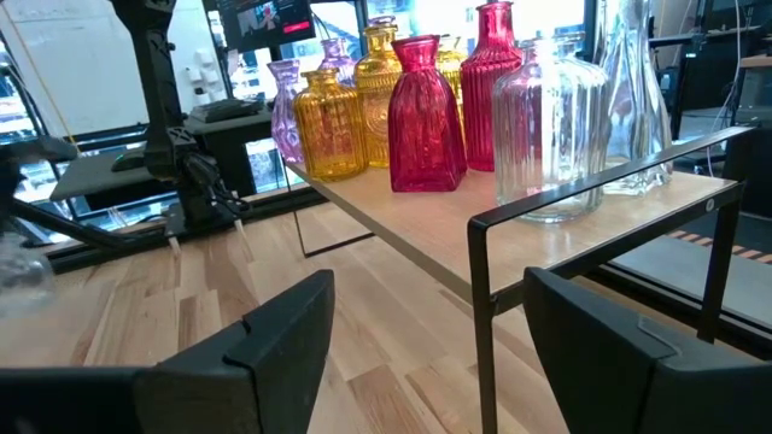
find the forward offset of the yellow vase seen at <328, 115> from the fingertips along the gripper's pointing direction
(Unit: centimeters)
25.9 cm more.
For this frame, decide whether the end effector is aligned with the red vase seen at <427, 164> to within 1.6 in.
Yes
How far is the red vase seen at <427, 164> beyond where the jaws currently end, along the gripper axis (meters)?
0.194 m from the fingertips.
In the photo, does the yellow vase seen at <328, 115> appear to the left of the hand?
Yes
